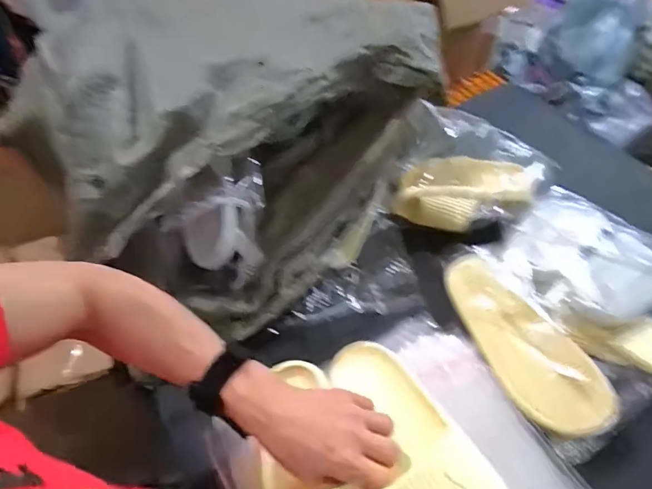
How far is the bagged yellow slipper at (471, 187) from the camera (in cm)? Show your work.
Edge pixels: (399, 184), (530, 201)
Physical size across the line of sight ≈ 22.2 cm
Size in the image = √((530 − 399)² + (201 − 184)²) = 132 px
Focal length ≈ 410 px
Depth = focal length × physical size ÷ size in the image = 410 × 22.2 ÷ 132 = 69.0 cm
